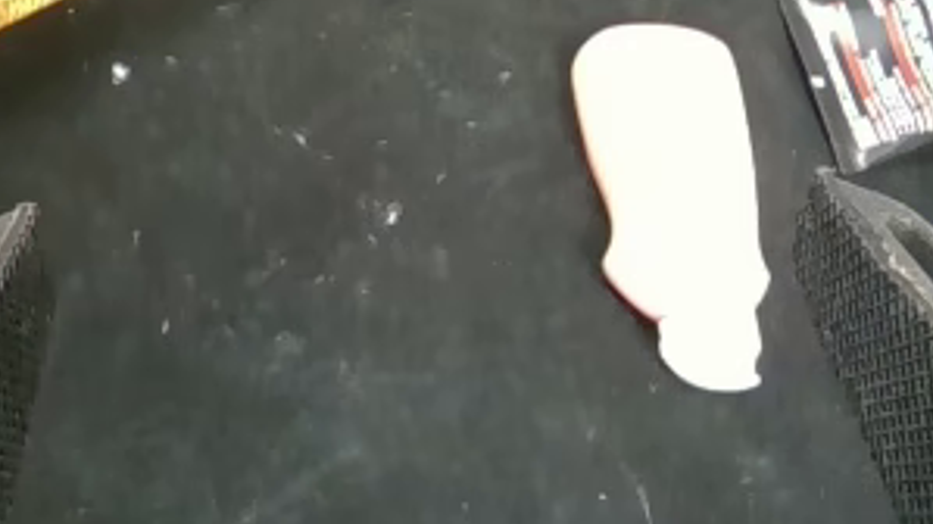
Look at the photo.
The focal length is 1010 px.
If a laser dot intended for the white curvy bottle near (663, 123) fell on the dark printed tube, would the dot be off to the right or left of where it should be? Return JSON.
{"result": "right"}
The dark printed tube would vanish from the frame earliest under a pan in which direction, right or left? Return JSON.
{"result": "left"}
